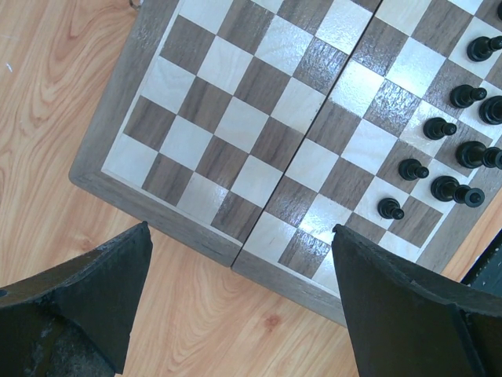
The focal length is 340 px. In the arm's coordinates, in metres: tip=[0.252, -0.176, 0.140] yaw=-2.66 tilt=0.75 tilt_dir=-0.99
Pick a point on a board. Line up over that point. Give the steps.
Board: at (288, 90)
Spot straight below the gripper: (253, 194)
Error right in the image ≈ 0.022 m
Error up in the image ≈ 0.075 m
Image right, in the arm's axes = (cos(yaw), sin(yaw)) = (cos(-2.66), sin(-2.66)) = (-0.886, -0.463)
Image up, in the arm's axes = (-sin(yaw), cos(yaw)) = (0.463, -0.886)
Move = error right × image right + error up × image up = 0.022 × (-0.886, -0.463) + 0.075 × (0.463, -0.886) = (0.015, -0.077) m
Target = tip + move = (0.252, -0.176) + (0.015, -0.077) = (0.267, -0.253) m
Distance to move = √(0.015² + (-0.077)²) = 0.078 m
Already lined up (within 0.02 m)? 0.078 ≥ 0.02, so no
